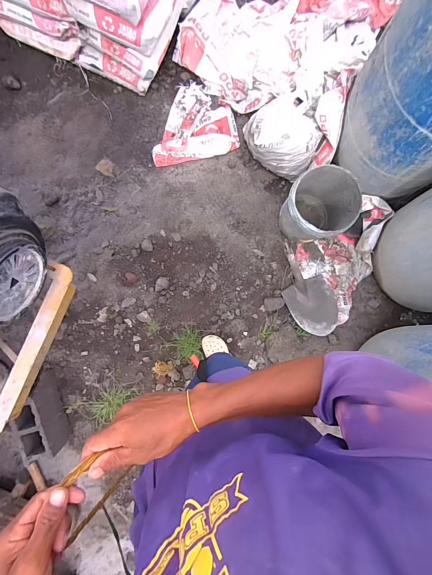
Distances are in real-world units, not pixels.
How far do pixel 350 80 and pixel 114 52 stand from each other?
1022 mm

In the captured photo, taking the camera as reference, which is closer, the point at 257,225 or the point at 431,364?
the point at 431,364

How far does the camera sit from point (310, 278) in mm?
1411

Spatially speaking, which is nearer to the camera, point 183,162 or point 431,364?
point 431,364

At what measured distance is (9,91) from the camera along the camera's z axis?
54.90 inches

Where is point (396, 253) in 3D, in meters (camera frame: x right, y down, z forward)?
(0.773, -0.145, 1.219)

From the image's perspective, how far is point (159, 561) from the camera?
288mm

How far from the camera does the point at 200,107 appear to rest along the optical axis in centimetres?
146.8

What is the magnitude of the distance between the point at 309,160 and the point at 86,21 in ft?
3.624

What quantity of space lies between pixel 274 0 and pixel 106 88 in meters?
0.999

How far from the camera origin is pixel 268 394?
35.4cm

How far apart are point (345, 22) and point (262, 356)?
162.1cm

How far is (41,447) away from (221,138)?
5.379ft

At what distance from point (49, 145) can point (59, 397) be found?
3.992ft

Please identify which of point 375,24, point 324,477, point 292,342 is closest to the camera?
point 324,477

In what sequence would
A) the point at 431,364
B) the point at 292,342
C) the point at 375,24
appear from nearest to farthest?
the point at 431,364 < the point at 292,342 < the point at 375,24

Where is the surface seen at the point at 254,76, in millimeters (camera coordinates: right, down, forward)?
(195, -1054, 1420)

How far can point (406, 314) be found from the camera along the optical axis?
4.661ft

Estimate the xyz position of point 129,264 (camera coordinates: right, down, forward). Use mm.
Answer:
(-421, -113, 1377)

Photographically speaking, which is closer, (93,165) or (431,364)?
(431,364)

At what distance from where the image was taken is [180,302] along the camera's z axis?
1.399 meters

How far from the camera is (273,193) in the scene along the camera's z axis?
1.473 m

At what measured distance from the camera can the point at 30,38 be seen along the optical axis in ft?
4.436
